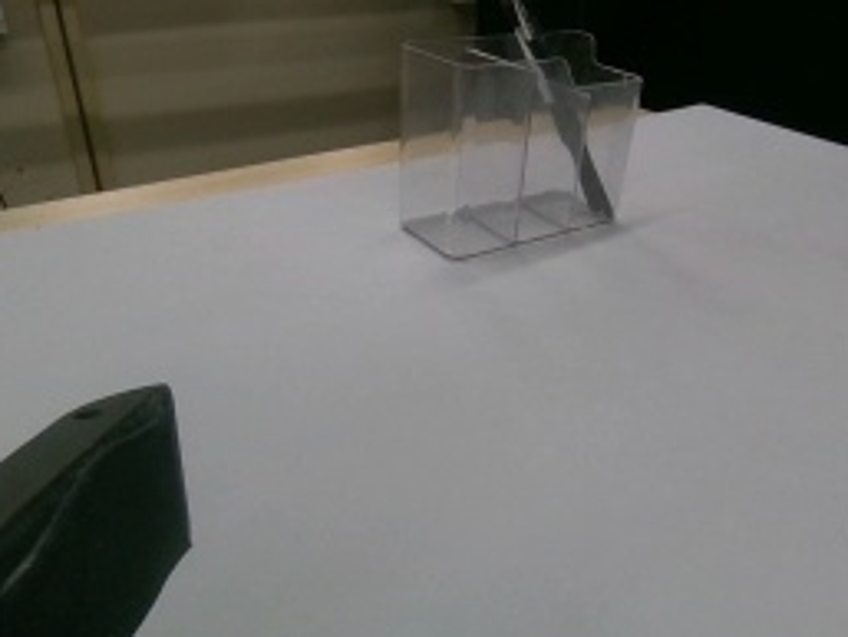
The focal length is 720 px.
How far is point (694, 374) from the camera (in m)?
0.31
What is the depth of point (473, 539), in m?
0.22
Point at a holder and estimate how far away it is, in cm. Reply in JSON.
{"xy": [513, 140], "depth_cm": 36.4}
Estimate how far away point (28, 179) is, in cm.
133.3
